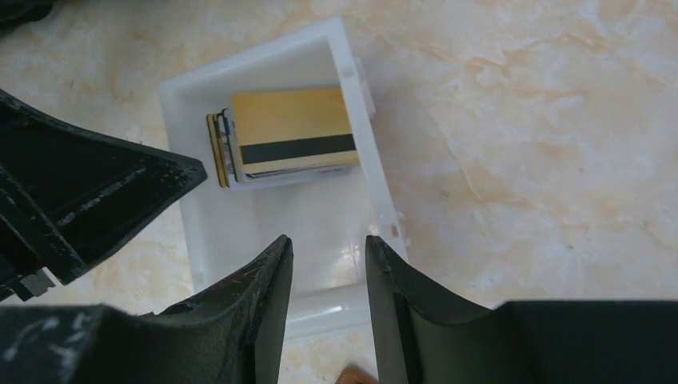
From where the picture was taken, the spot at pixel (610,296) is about 21.9 cm away.
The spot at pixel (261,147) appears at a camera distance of 22.4 cm.
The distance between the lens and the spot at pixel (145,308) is 28.9 cm.
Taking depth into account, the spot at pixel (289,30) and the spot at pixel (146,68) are 13.8 cm apart.
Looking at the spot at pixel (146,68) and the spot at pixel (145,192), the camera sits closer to the spot at pixel (145,192).
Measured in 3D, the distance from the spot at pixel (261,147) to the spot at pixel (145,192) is 7.5 cm.
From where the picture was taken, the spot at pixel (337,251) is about 25.8 cm away.
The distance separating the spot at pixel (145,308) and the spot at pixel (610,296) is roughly 34.6 cm.
